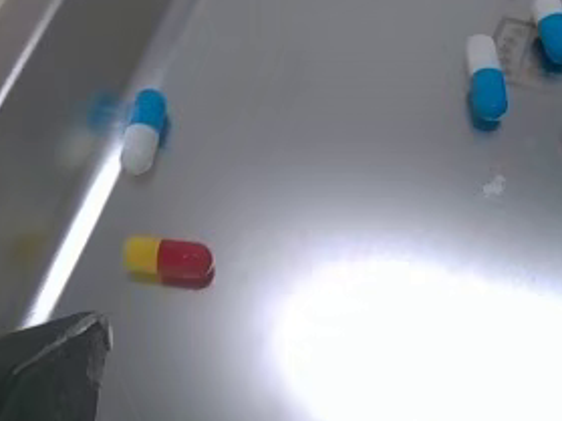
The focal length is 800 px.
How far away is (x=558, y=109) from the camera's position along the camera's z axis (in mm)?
186

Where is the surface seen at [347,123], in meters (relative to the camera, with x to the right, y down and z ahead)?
(0.016, -0.020, 0.187)

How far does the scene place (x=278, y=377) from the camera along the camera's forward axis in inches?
6.24

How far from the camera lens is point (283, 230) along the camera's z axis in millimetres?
174

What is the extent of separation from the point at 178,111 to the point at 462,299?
79mm

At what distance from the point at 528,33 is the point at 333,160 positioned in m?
0.06

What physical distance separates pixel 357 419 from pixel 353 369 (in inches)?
0.40

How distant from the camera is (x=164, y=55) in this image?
0.20m

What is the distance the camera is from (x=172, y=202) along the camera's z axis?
0.18 meters

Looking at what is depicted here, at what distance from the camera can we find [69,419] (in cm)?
8.6

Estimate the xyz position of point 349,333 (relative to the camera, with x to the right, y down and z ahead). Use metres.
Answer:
(0.014, 0.026, 0.162)

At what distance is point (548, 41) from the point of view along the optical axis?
188 millimetres

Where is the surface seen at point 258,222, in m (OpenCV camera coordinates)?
(-0.005, 0.003, 0.176)

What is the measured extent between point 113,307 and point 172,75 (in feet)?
0.20

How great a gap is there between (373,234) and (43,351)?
0.10 m

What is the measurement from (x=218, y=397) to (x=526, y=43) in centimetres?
11.4

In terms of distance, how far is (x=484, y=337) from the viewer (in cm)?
16.0

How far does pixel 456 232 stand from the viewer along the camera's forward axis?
0.564 ft
